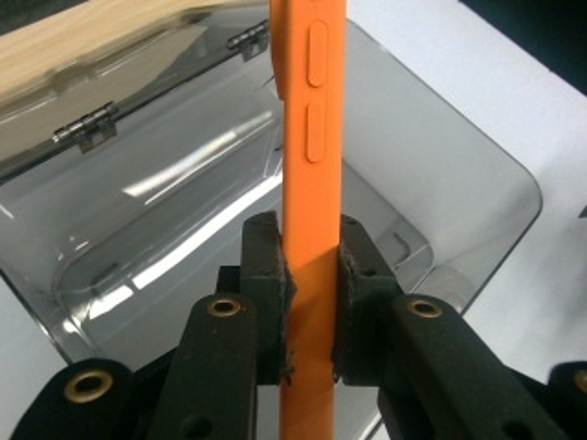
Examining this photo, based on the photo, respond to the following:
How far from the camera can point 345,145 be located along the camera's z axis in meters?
0.32

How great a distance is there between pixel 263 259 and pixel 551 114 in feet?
1.42

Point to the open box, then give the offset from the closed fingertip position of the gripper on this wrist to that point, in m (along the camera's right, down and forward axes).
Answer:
(463,184), offset (0.106, -0.030, 0.147)

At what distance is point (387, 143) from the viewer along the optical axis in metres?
0.29

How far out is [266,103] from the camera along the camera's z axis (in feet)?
1.07

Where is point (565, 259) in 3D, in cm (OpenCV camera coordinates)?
(22.2, 3.2, 34.0)

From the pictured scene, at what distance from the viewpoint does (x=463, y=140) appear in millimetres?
243

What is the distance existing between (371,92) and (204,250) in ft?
0.50

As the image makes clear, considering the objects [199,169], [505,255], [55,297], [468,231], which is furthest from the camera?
[468,231]

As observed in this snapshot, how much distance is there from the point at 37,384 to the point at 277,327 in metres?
0.20

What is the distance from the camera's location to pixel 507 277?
0.32 metres

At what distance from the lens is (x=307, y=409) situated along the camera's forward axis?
89 mm

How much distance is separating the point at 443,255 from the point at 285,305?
258 mm

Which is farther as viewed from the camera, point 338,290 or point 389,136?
point 389,136

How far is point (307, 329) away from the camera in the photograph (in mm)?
88

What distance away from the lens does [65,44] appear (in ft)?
1.07

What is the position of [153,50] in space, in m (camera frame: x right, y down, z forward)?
(-0.117, -0.141, 0.322)

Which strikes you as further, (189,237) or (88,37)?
(88,37)

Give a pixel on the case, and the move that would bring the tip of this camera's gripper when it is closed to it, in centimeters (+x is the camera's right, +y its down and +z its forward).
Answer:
(310,173), offset (0.3, -1.8, -2.8)
